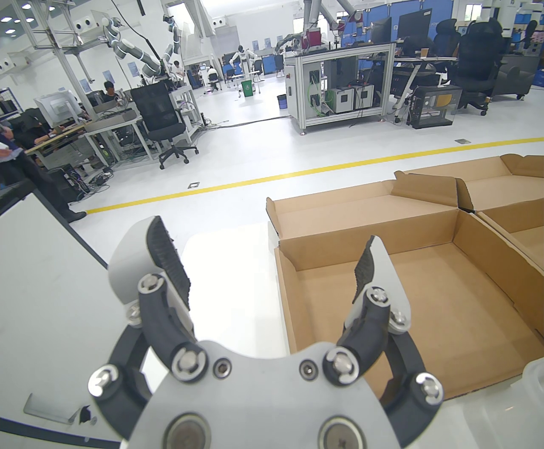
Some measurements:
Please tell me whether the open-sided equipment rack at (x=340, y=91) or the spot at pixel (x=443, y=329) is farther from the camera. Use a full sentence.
For the open-sided equipment rack at (x=340, y=91) versus the spot at pixel (x=443, y=329), the deeper object is the open-sided equipment rack at (x=340, y=91).
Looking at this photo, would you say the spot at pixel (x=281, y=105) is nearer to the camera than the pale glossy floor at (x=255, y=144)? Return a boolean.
false
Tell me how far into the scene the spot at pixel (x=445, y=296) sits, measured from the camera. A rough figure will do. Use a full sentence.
The camera sees the spot at pixel (x=445, y=296) at a depth of 0.3 metres.
